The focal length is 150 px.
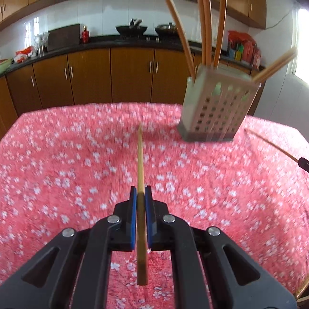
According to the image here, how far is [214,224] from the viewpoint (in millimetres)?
160

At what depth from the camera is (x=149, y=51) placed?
1015 millimetres

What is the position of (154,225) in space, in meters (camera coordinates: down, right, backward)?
(0.040, 0.001, -0.076)

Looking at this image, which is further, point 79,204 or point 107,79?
point 107,79

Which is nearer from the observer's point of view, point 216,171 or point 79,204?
point 79,204

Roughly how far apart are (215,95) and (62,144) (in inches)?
10.74

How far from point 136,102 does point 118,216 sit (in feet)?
4.578

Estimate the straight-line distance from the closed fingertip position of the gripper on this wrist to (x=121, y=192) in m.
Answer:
0.058

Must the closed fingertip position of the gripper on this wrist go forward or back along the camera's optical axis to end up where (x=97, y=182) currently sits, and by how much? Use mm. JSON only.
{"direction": "forward", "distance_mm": 53}

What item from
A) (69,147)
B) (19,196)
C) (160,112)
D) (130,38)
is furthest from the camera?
(130,38)

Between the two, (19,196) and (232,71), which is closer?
(19,196)

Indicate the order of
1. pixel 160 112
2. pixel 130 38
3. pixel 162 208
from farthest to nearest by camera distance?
pixel 130 38 → pixel 160 112 → pixel 162 208

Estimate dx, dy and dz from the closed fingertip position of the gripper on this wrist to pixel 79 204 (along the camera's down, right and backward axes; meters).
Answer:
(0.027, -0.079, -0.027)

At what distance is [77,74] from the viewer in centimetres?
100.0

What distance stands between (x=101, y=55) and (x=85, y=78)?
0.834 ft

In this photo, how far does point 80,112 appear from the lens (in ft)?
0.989

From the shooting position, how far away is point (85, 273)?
38mm

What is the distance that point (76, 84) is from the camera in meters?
1.070

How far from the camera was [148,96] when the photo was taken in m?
1.334

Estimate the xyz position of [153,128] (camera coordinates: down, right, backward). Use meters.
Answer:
(-0.051, -0.001, -0.285)

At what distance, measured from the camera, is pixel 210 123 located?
24.7cm

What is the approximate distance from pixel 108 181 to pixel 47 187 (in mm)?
93

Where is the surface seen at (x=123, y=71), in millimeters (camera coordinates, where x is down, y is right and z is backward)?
(-723, -252, -1103)

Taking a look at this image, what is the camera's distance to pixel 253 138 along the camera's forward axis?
0.320 m

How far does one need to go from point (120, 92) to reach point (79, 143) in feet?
3.827

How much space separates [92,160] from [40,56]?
1575 mm

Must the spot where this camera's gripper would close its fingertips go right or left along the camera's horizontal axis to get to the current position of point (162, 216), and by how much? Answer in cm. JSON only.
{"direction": "right", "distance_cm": 1.8}
